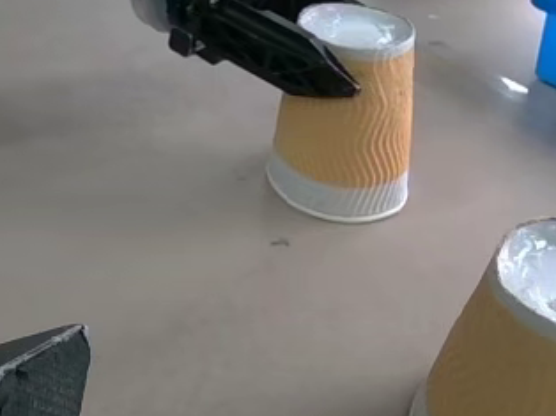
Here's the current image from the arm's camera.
[request] Looking at this photo, what's the depth of the spot at (75, 45), in inches? Just the number.
[reply] 18.6
[request] Looking at this photo, what's the depth of the spot at (542, 269), in inches? Just the number.
[reply] 8.1
[request] Looking at this photo, what's the depth of the spot at (130, 408), in inches? Just the number.
[reply] 9.8
[request] Looking at this photo, what's the depth of the spot at (121, 386), in inches? Just the number.
[reply] 10.1
